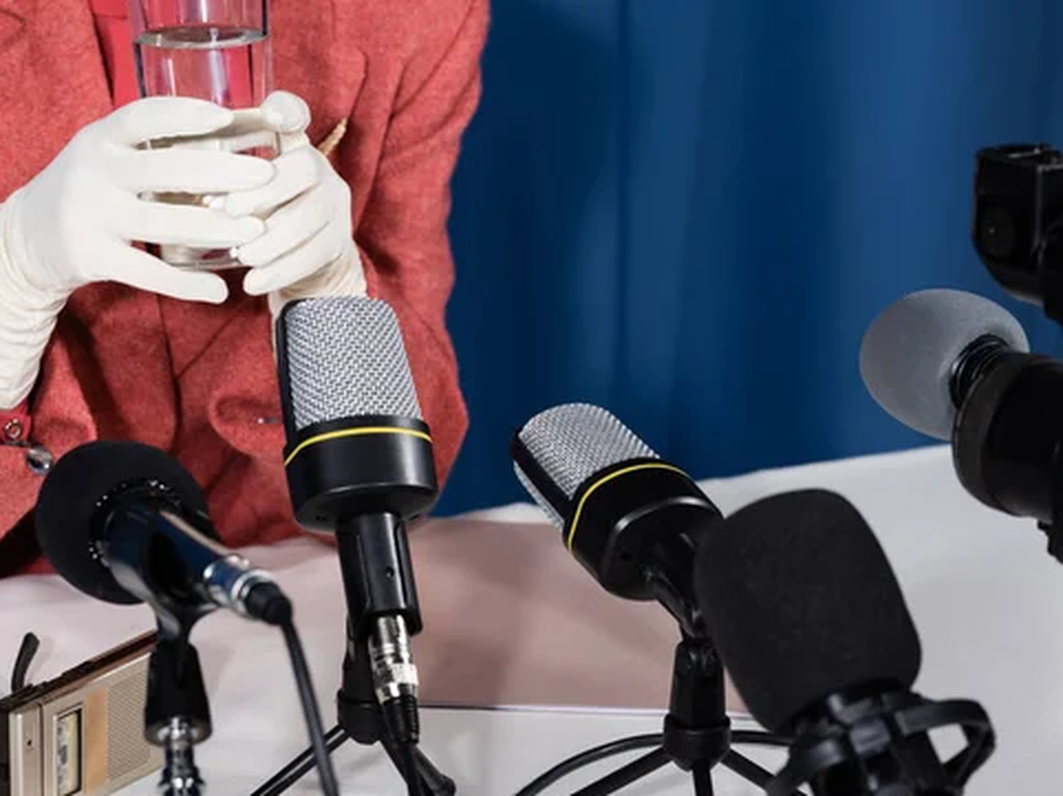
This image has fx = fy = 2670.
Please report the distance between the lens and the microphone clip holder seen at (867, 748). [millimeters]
932 mm
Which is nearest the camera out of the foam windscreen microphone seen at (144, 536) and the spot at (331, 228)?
the foam windscreen microphone seen at (144, 536)
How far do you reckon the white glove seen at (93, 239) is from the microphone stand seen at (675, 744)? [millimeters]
487 mm
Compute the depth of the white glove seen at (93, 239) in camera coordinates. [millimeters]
1479 mm
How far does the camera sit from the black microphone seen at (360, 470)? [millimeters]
1129 mm
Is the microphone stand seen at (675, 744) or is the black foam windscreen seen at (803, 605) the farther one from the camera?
the microphone stand
